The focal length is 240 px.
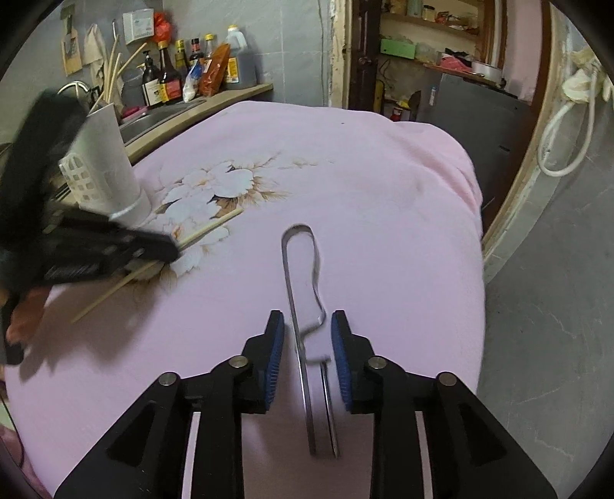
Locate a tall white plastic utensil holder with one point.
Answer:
(111, 168)

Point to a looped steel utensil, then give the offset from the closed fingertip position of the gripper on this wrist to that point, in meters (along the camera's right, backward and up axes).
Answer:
[303,292], offset (-0.002, -0.022, 0.013)

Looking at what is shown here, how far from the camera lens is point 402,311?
13.6 cm

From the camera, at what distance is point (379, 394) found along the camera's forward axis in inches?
2.53

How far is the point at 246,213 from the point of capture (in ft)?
0.675

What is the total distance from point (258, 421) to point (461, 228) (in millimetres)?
218

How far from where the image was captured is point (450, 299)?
0.452ft

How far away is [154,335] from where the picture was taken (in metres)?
0.132

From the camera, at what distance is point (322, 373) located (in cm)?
11.7

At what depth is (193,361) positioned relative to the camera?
122 millimetres

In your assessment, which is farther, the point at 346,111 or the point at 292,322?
the point at 346,111

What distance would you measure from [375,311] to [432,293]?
4.4 cm

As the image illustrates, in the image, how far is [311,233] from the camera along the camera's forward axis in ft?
0.606

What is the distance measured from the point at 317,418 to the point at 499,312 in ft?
3.309

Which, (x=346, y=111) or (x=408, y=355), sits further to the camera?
(x=346, y=111)

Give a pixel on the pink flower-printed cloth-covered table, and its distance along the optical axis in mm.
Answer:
[365, 161], 254 mm

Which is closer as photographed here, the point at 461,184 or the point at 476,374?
the point at 476,374

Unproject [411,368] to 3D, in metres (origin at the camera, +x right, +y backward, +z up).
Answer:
(0.061, -0.113, -0.063)

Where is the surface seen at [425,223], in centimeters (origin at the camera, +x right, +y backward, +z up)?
(10.5, -18.4, 2.9)

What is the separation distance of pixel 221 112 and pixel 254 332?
1.519 ft
